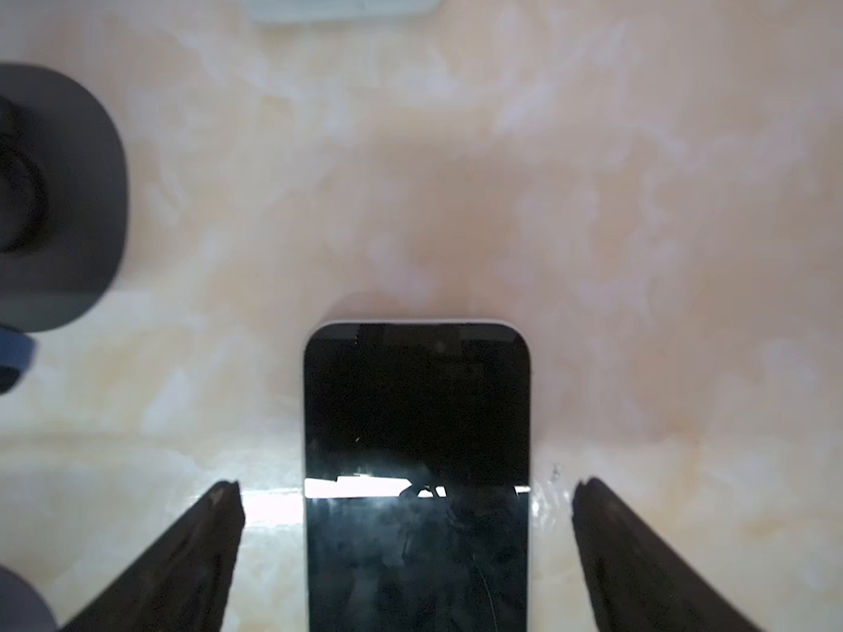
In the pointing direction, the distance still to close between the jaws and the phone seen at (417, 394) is 32 millimeters.
